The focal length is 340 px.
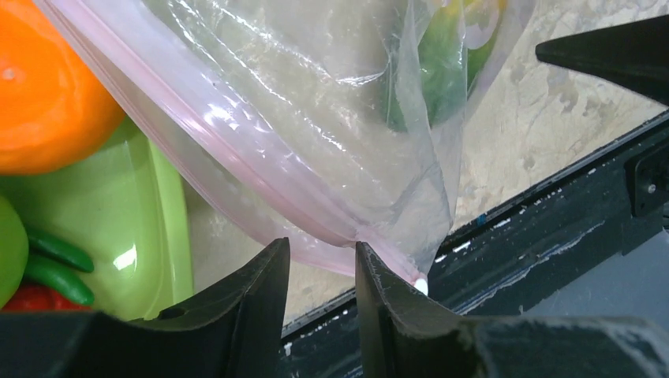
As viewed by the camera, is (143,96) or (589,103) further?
(589,103)

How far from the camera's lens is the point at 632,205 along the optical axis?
357mm

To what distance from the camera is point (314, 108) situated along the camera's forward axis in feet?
0.722

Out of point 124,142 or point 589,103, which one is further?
point 589,103

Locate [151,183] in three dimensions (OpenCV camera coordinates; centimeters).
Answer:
(-10.8, -0.4, 19.5)

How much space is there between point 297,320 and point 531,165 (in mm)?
242

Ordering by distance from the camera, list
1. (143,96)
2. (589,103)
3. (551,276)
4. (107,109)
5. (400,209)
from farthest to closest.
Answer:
(551,276)
(589,103)
(400,209)
(107,109)
(143,96)

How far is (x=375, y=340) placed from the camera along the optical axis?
0.080 m

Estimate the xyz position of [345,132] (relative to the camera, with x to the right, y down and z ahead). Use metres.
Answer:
(0.005, -0.039, 0.230)

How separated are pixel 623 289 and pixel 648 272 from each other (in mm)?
43

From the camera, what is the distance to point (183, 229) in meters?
0.137

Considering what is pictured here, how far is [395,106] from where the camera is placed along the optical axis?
23.1cm

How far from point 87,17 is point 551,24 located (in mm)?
309

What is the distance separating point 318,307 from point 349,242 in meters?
0.131

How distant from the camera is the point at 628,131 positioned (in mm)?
337

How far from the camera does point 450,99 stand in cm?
23.9

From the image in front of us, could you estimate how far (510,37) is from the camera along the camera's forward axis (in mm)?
255
